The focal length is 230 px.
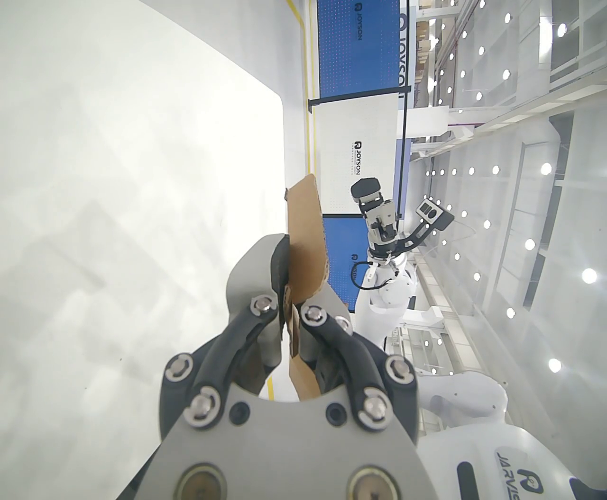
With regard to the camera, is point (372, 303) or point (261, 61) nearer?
point (372, 303)

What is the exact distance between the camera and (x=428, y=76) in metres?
4.449

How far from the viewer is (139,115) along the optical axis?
262 millimetres

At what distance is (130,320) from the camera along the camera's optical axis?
27.6cm

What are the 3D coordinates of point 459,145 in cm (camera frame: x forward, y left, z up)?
(515.8, -400.6, 259.1)

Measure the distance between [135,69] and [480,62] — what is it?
682.8cm

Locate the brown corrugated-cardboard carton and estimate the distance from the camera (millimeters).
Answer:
(306, 222), 122 millimeters

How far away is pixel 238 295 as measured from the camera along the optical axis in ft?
0.314

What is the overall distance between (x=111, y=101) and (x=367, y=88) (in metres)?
3.143

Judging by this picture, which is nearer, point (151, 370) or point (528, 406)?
point (151, 370)

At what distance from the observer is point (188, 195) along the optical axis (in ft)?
1.154

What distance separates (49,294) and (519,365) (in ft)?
19.232

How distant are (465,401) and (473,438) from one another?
0.149m

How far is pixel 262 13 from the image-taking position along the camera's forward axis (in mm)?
1618

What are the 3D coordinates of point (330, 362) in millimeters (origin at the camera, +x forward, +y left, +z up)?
(79, -14, -38)

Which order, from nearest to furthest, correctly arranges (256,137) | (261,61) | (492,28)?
1. (256,137)
2. (261,61)
3. (492,28)

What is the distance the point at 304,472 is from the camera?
47 mm

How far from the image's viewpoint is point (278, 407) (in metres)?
0.060
